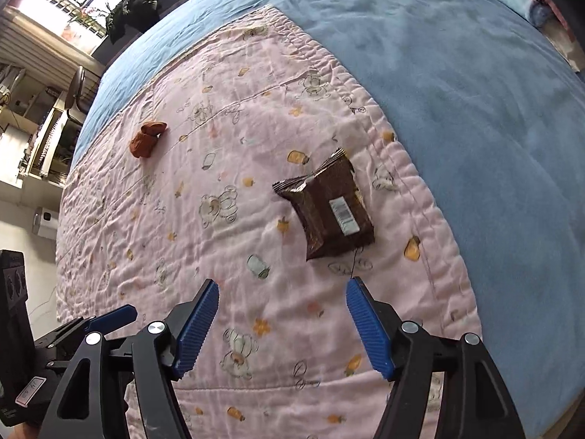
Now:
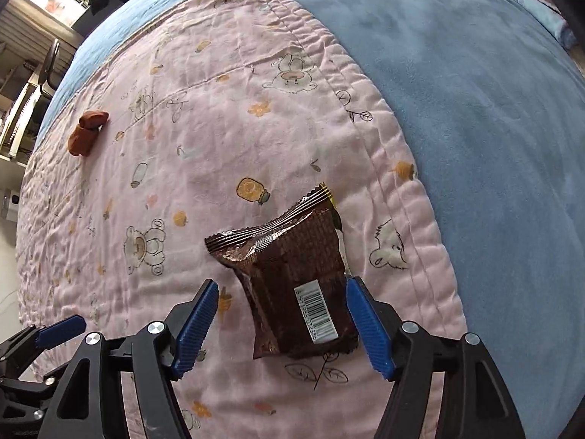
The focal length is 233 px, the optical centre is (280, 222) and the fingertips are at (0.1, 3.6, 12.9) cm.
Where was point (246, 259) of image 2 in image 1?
[301, 189]
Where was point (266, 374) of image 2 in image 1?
[315, 275]
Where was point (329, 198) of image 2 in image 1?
[344, 154]
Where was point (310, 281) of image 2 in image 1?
[338, 197]
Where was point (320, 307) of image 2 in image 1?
[346, 212]
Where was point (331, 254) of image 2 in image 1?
[350, 182]
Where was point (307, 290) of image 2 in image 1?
[337, 202]
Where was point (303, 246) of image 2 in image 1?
[333, 179]
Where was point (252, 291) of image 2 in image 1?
[304, 211]
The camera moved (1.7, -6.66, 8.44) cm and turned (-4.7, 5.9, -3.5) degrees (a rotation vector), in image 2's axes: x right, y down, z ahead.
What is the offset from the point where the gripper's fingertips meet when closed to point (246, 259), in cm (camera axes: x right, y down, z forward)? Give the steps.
In image 1: (301, 189)
Lens distortion: small
Without the rotation = (301, 189) rotated by (4.7, -5.9, 3.5) degrees = (280, 170)
Shift in y = 170 − 259 = -89 px
Pixels from centre = 170 − 222 = -52 px
Depth = (focal length × move down − pixels from centre × move ahead) ÷ shift = (233 × (-6.66) − (-52) × 8.44) ÷ (-89) = (-1551.78 − (-438.88)) ÷ (-89) = -1112.9 ÷ (-89) = 12.5 cm
Right of the camera = (x − centre x) × depth ÷ focal length = (246 − 280) × 12.5 ÷ 233 = -1.8 cm
Down from the camera = (y − centre y) × depth ÷ focal length = (259 − 222) × 12.5 ÷ 233 = 2.0 cm
Offset = (right, down, depth) − fingertips = (-1.8, 2.0, 12.5) − (0.1, 3.6, 12.9) = (-1.9, -1.6, -0.4) cm
Between the fingers? maybe
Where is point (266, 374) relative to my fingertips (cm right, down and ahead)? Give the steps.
In image 1: (315, 275)
Lens distortion: too large to triangulate
Estimated depth ≈ 12.8 cm
Right of the camera ≈ -0.9 cm
Down from the camera ≈ 9.8 cm
Offset = (right, down, depth) − fingertips = (-0.9, 9.8, 12.8) − (0.1, 3.6, 12.9) = (-1.0, 6.2, -0.1) cm
Between the fingers? no
